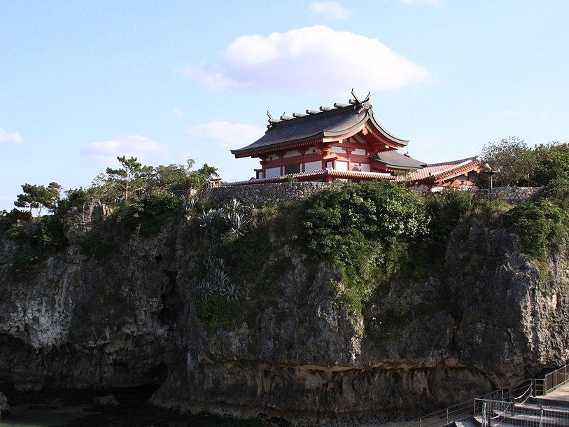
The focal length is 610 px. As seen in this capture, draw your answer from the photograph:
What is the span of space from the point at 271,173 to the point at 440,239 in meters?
15.0

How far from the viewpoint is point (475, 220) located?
109 feet

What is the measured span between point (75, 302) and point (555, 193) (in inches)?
1191

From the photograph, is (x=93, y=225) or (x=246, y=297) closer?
(x=246, y=297)

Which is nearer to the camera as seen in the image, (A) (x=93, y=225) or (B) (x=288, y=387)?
(B) (x=288, y=387)

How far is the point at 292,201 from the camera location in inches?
1428

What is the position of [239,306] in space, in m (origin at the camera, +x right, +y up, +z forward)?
(-2.50, -5.08, 33.33)

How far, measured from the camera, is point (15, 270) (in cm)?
4239

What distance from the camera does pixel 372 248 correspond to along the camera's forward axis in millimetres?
33455

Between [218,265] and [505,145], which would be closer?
[218,265]

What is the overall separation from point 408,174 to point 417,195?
5889mm

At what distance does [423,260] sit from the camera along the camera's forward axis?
33.9m

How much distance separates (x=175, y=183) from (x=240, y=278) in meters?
15.9

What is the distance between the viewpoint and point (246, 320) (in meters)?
32.9

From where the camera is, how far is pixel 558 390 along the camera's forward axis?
28068 mm

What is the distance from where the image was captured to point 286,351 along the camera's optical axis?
31.6 m

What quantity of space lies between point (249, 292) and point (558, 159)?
23006 mm

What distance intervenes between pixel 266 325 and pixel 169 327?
9421mm

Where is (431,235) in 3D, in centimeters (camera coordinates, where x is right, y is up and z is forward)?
(807, -124, 3458)

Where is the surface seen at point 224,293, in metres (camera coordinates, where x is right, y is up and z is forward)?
(-3.36, -4.47, 33.92)

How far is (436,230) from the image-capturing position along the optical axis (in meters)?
34.7
